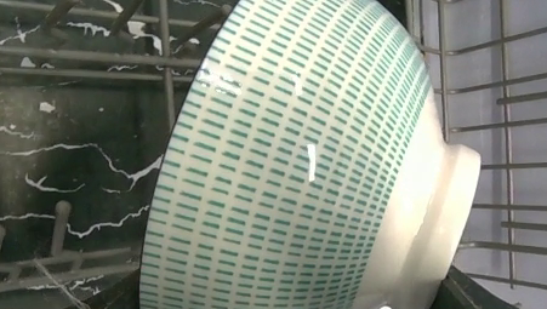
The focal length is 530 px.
the striped bowl at 296,165 z-depth: 10.3 centimetres
point 103,16 z-depth: 29.6 centimetres
point 497,263 z-depth: 36.6 centimetres
point 349,153 z-depth: 10.7 centimetres
point 255,217 z-depth: 10.3 centimetres
point 192,158 z-depth: 10.0 centimetres
distance camera to point 426,282: 11.9 centimetres
camera depth of point 334,162: 10.6 centimetres
